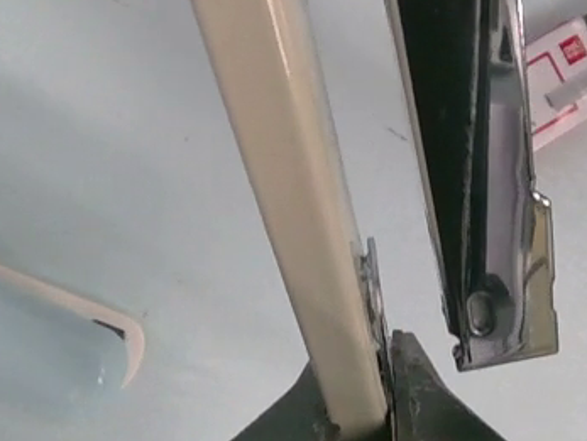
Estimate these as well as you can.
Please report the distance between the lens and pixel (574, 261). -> Pixel (574, 261) appears at a camera distance of 26.8 cm.
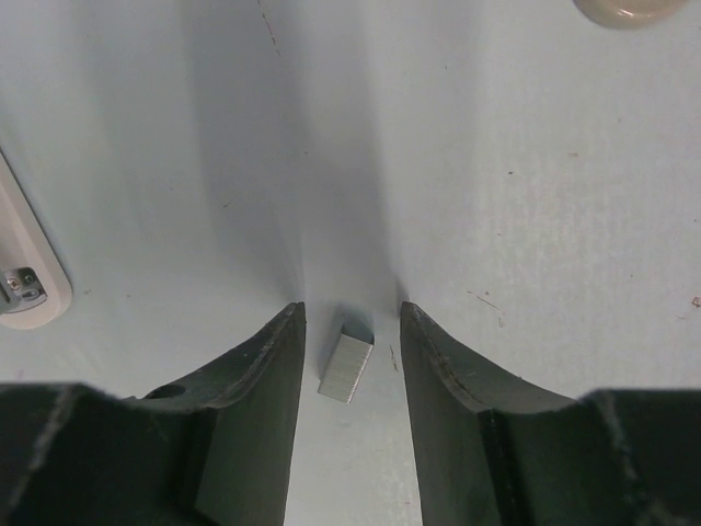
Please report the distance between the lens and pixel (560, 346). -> Pixel (560, 346) appears at a camera distance of 15.2 cm.
